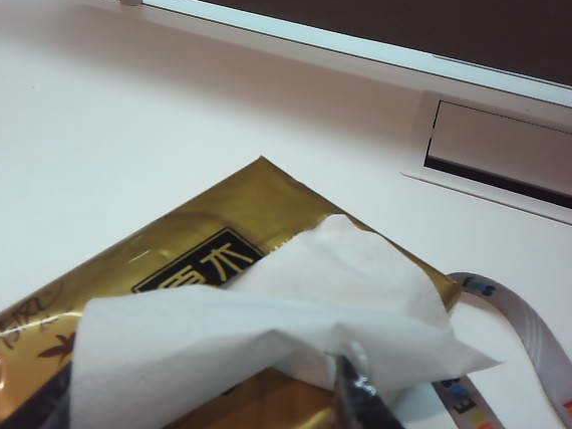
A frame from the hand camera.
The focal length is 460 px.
How far does the TCP still need to travel forward to reach the level of the tissue @ column 261, row 333? Answer: about 11 millimetres
how far left or right do the fingers have to go to be in line with the tissue @ column 261, row 333 Answer: 10 millimetres to the right
